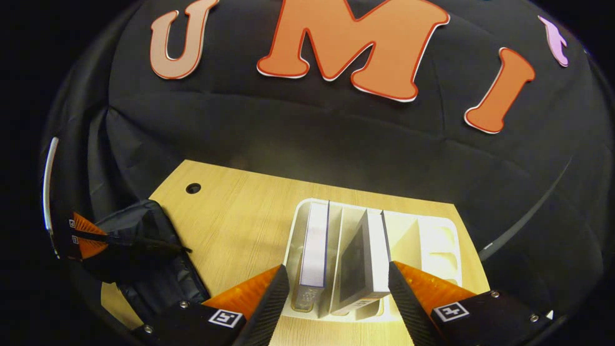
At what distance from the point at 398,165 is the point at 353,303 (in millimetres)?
453

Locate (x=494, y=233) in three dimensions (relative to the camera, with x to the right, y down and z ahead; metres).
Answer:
(0.972, 0.355, 0.657)

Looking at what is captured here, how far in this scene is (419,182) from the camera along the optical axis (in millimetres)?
592

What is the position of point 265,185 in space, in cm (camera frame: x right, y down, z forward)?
(-14.1, 4.5, 65.4)

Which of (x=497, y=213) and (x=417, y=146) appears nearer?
(x=417, y=146)

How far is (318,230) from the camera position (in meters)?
0.27

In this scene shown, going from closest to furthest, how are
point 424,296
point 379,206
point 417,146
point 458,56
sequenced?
point 424,296, point 458,56, point 417,146, point 379,206

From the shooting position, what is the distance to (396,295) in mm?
101

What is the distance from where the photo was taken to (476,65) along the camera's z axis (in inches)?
10.65

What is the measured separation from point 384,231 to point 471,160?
18.04 inches

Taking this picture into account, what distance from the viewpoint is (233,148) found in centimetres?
61.3

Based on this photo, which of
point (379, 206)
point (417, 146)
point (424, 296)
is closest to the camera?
point (424, 296)

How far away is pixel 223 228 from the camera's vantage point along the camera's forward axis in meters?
0.49

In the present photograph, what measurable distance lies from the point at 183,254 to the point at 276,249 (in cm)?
24.3

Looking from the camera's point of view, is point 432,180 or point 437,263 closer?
point 437,263

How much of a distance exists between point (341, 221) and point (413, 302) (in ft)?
1.05

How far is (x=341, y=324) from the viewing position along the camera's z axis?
312 millimetres

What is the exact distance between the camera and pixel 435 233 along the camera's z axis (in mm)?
340

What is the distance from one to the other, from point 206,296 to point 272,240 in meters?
0.24

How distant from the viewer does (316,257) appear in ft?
0.76

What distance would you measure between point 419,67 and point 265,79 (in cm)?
34.9

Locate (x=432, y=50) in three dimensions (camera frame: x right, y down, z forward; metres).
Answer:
(0.253, -0.304, 0.286)

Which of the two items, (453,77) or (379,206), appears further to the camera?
(379,206)
